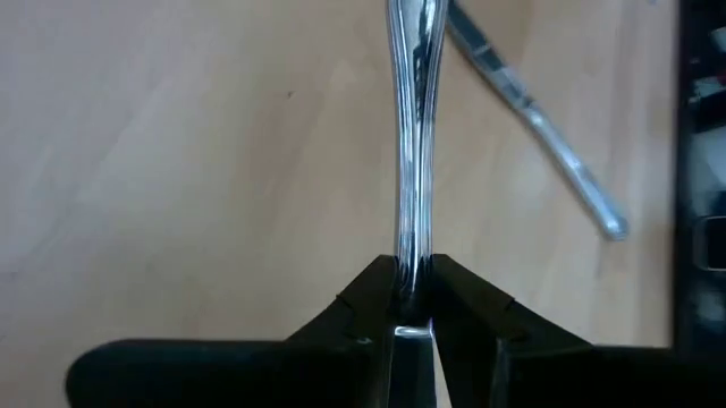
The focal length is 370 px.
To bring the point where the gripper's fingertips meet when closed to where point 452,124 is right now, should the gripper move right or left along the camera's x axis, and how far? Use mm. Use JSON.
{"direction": "right", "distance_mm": 30}

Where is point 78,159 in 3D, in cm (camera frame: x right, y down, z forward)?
(-7.8, -1.3, 9.9)

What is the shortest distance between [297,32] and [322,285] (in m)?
0.096

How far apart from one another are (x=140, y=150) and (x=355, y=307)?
0.267ft

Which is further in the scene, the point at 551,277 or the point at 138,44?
the point at 551,277

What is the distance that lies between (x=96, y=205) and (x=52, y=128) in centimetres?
2.3

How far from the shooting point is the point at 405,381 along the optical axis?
0.317ft

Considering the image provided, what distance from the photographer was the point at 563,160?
0.692ft

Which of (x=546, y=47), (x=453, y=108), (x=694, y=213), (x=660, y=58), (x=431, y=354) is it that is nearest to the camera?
(x=431, y=354)

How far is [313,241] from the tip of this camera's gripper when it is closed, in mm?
35

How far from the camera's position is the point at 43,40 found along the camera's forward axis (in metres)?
0.100

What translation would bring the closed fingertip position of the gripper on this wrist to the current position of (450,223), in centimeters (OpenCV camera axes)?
(2.7, -1.2, 5.3)

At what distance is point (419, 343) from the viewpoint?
0.323 feet

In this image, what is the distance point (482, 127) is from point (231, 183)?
126mm

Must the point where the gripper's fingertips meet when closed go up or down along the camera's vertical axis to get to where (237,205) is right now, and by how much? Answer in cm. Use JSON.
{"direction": "up", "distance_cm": 2.0}

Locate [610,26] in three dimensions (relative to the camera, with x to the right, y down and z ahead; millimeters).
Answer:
(190, -141, 282)

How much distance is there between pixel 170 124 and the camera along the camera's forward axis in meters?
0.112

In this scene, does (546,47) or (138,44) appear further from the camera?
(546,47)

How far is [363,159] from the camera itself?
14.5 centimetres

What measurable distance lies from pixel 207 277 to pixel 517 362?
90 mm

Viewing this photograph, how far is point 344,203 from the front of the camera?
0.137 metres

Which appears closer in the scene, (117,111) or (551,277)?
(117,111)

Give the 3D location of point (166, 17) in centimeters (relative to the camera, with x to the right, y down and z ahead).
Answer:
(-6.4, -6.1, 11.7)

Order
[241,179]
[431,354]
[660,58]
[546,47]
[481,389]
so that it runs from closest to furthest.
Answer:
[481,389]
[431,354]
[241,179]
[546,47]
[660,58]

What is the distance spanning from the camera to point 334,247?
132mm

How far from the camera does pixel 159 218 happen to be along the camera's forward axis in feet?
0.348

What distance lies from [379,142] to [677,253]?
10.25 inches
